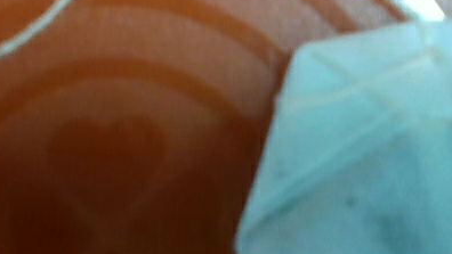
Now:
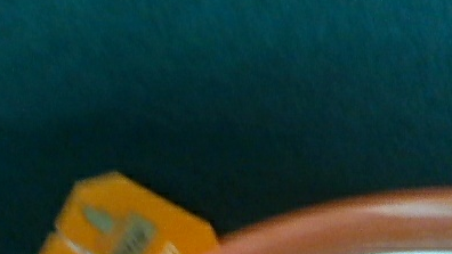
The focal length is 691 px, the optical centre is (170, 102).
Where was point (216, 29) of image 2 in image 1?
out of view
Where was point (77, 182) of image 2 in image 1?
out of view
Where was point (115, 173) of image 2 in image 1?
out of view
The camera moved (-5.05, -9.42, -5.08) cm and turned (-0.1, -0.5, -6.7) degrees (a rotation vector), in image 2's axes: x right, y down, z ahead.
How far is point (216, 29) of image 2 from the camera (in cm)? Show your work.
Match in image 1: out of view, so can't triangulate
Estimated depth ≈ 12.1 cm
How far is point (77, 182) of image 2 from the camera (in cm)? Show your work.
Match in image 1: out of view, so can't triangulate
Estimated depth ≈ 12.2 cm
